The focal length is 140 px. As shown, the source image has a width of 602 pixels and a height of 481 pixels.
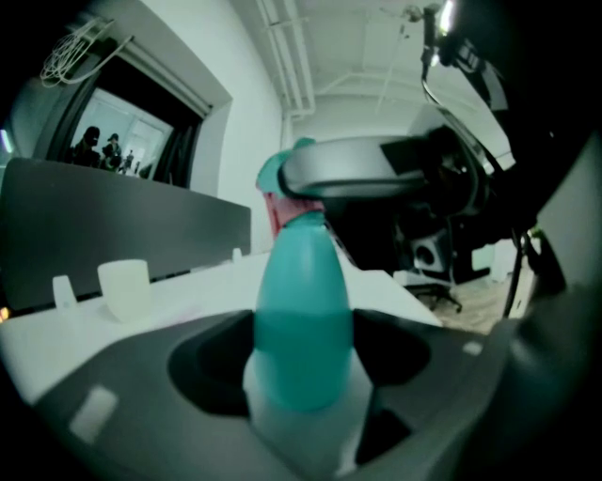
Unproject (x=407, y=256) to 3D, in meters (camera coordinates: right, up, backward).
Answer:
(0.099, -0.015, -0.115)

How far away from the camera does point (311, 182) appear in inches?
2.55

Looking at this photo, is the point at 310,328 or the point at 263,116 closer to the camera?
the point at 310,328

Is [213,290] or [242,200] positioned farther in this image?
[242,200]

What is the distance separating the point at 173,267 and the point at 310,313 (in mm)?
425

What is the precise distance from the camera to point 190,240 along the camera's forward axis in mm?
354

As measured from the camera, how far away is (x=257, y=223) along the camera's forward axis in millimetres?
1149

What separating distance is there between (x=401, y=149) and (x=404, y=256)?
0.323ft

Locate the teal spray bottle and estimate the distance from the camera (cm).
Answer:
(303, 320), 6.3 cm

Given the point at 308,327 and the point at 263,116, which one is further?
the point at 263,116

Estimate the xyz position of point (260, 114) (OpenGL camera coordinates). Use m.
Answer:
(-0.387, 1.169, -1.015)

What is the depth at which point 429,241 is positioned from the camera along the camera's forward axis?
0.258 ft

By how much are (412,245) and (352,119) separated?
2.682 m

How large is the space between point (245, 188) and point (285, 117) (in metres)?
1.573

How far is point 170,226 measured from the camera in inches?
11.45

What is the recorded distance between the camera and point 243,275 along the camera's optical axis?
38.2cm

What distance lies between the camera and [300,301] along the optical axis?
65mm

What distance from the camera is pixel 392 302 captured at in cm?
21.7
